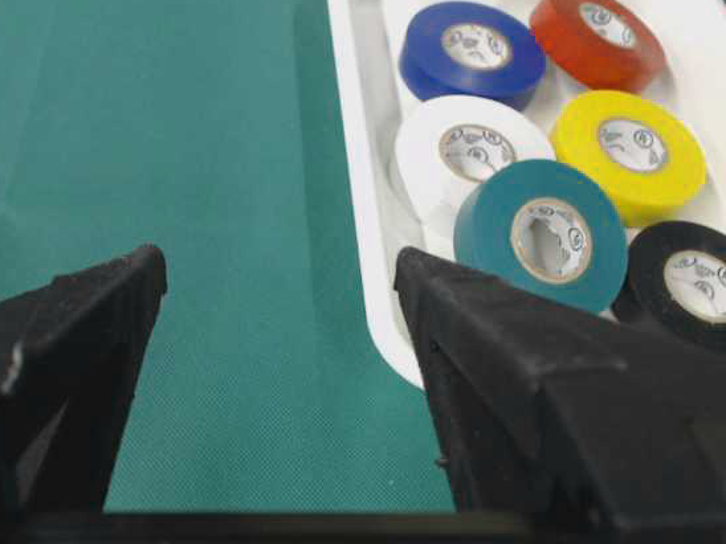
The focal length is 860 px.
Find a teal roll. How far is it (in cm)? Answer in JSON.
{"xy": [538, 226], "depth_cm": 37.4}
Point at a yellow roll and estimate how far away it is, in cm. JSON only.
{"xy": [624, 140], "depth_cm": 42.7}
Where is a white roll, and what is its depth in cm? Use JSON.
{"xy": [456, 140], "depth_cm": 41.1}
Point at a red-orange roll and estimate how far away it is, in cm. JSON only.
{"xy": [591, 35], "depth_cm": 44.2}
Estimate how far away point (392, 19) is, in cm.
47.8
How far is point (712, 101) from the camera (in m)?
0.45
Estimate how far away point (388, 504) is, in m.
0.31
